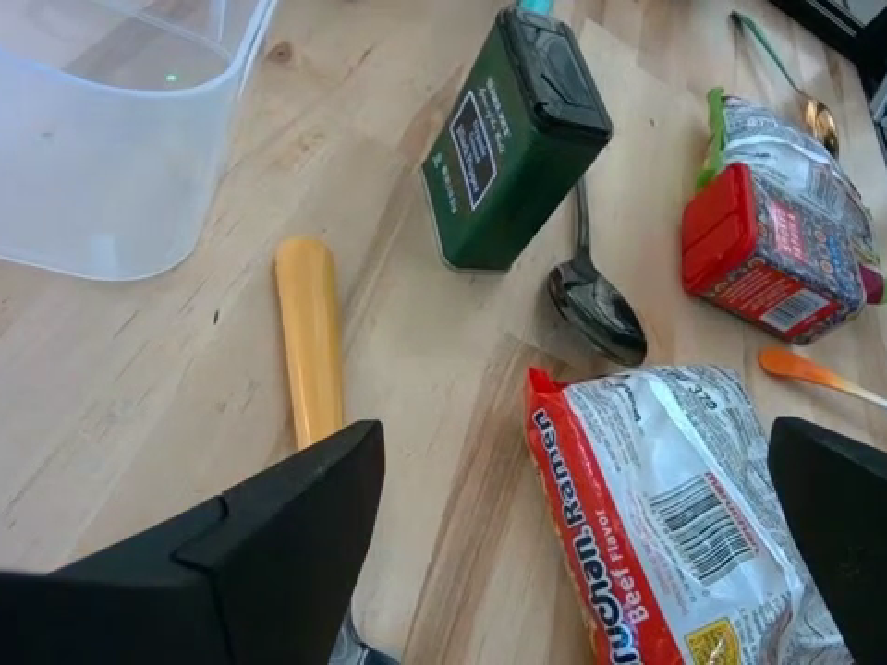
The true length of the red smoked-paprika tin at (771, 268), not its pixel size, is 10.2 centimetres.
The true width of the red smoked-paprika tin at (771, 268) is 7.0 centimetres.
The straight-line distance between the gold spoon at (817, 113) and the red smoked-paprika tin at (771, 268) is 28.0 centimetres.
